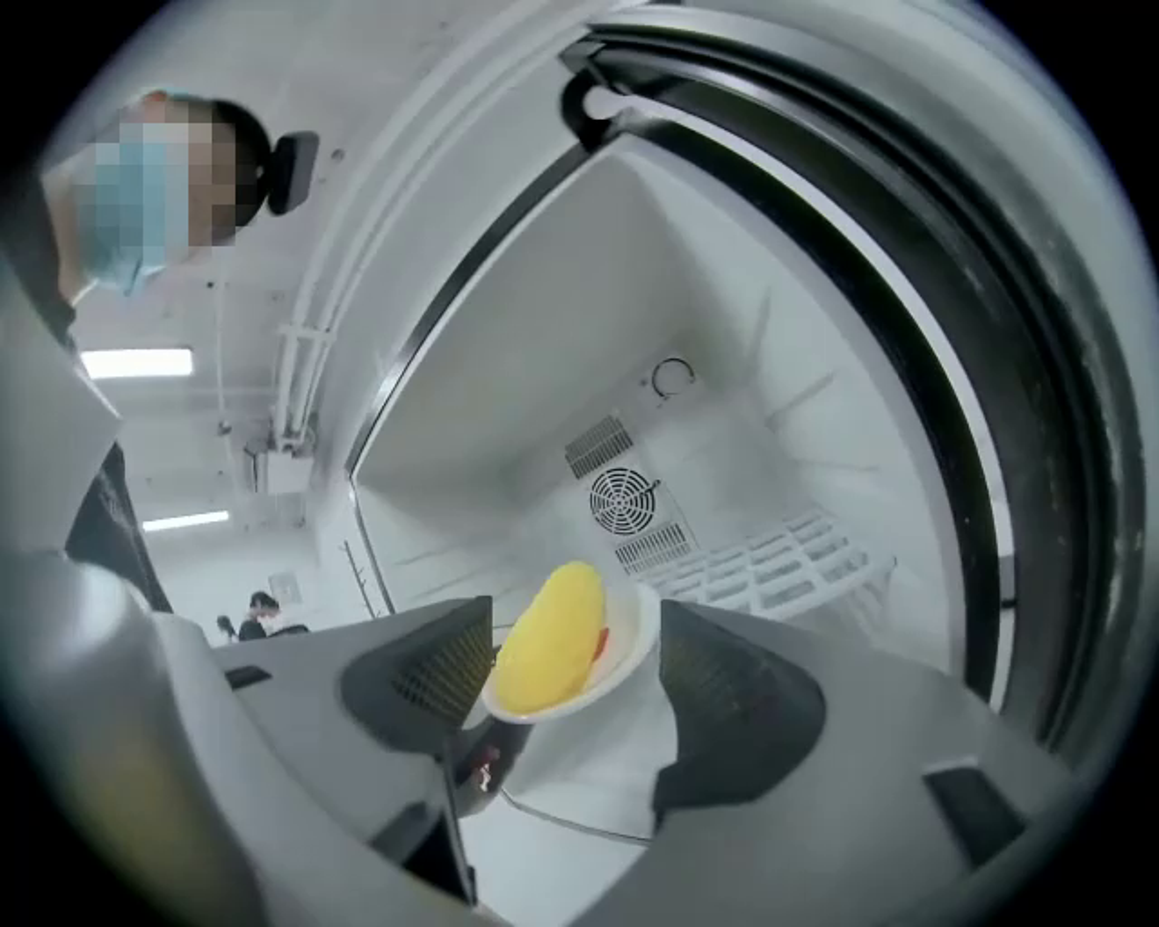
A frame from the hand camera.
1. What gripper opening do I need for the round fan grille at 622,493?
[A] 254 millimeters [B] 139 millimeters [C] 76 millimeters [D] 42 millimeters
C
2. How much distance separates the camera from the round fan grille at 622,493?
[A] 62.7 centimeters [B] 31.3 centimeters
B
